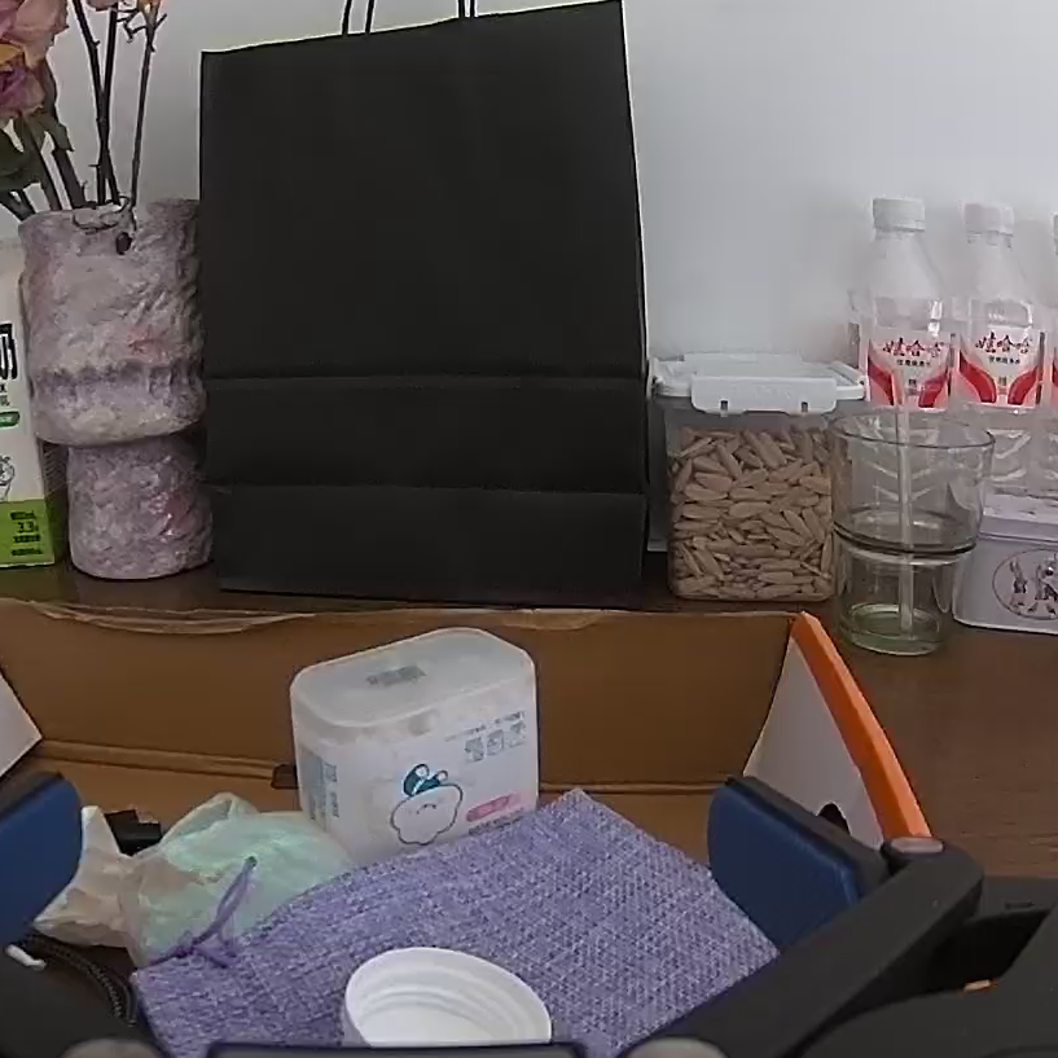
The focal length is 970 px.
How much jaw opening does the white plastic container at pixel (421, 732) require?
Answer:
about 6.6 centimeters
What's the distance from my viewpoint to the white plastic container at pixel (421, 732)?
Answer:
about 23.7 centimeters
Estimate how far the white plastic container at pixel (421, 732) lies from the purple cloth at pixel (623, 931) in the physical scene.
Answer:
about 7.0 centimeters
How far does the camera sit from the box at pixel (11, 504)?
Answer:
about 63.8 centimeters
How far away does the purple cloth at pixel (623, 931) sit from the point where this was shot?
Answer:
about 21.2 centimeters
